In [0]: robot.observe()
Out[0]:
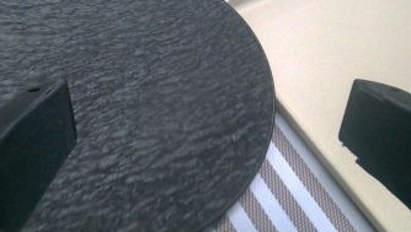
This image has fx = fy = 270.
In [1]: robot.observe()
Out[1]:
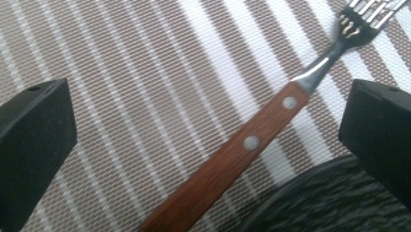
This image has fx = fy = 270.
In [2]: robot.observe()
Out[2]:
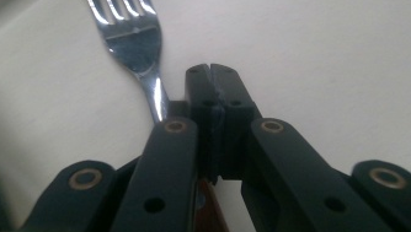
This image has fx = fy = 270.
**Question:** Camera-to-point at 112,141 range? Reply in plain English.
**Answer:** Roughly 4.1 inches.

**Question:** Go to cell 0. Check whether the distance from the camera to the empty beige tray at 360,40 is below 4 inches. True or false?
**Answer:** False

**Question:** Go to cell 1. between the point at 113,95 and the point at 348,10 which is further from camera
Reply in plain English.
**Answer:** The point at 348,10 is further away.

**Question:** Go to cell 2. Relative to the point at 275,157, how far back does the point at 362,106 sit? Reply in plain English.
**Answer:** The point at 362,106 is 2.2 inches farther back.

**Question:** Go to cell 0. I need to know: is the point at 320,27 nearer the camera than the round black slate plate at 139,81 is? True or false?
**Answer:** False

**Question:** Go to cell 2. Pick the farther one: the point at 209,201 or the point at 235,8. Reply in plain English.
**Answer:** The point at 235,8 is the farther one.

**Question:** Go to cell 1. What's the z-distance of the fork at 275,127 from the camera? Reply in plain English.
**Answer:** Looks like 5.1 inches.

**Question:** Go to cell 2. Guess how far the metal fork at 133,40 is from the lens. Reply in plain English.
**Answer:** About 4.3 inches from the camera.

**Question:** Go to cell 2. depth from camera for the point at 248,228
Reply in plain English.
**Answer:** The depth is 4.2 inches.

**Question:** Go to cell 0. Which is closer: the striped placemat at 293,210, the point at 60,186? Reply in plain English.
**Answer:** It's the point at 60,186.

